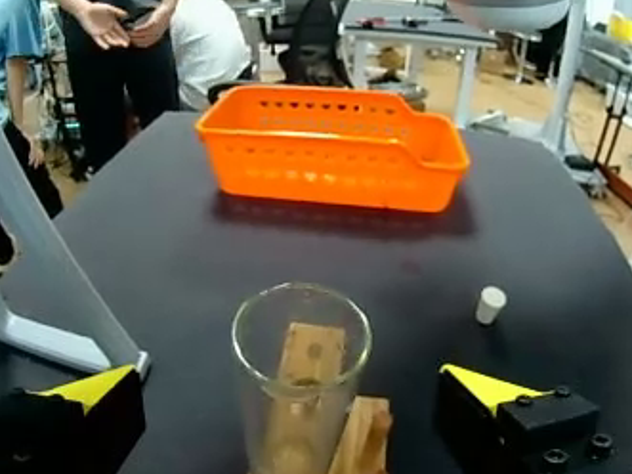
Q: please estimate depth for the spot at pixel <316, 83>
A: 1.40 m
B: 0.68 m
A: A
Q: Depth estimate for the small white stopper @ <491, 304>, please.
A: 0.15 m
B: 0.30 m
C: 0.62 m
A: B
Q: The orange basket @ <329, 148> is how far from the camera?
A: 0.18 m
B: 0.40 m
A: B
